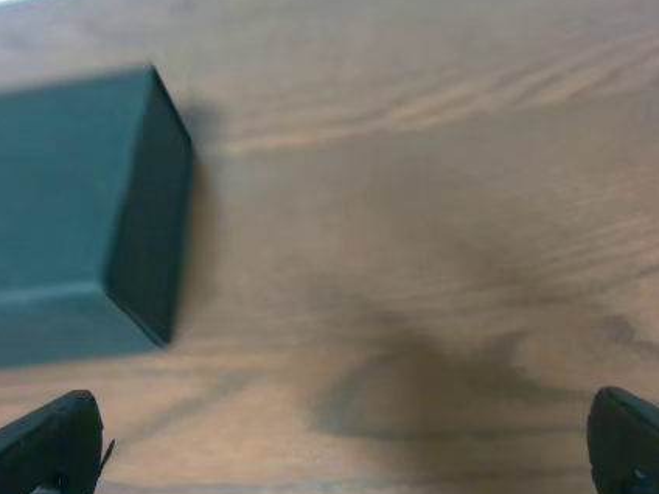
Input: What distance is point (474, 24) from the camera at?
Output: Roughly 456 millimeters
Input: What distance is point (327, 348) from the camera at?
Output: Roughly 305 millimeters
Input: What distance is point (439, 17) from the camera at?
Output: Roughly 468 millimeters
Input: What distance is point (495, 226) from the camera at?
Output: Roughly 335 millimeters
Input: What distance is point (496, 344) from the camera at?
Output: Roughly 291 millimeters
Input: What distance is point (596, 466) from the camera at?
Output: Roughly 92 millimeters
